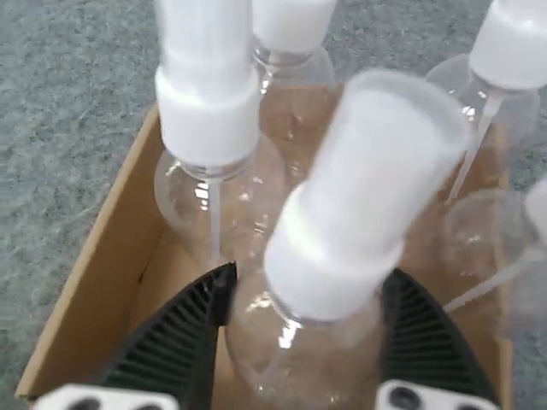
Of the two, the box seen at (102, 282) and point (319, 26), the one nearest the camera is point (319, 26).
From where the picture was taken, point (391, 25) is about 29cm away.
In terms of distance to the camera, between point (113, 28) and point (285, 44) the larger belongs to point (113, 28).
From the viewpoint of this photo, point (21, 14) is 28cm away.
